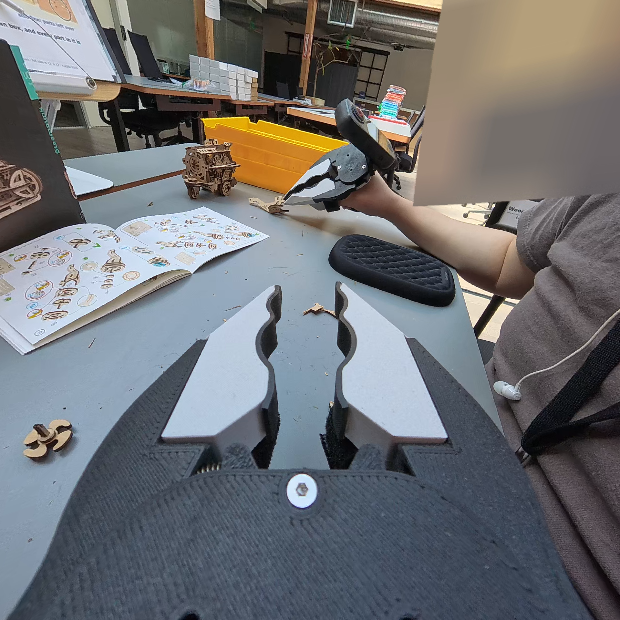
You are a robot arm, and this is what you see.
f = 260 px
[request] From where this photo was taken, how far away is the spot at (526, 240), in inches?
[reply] About 14.3in from the camera.
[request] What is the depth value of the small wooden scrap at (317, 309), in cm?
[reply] That's 28.7cm.
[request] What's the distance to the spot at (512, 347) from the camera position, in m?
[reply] 0.281m from the camera.
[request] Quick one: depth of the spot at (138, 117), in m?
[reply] It's roughly 2.282m from the lens.
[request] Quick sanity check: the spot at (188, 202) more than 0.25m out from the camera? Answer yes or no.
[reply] Yes
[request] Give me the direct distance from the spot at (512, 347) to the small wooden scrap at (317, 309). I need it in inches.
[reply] Somewhere around 8.5in.
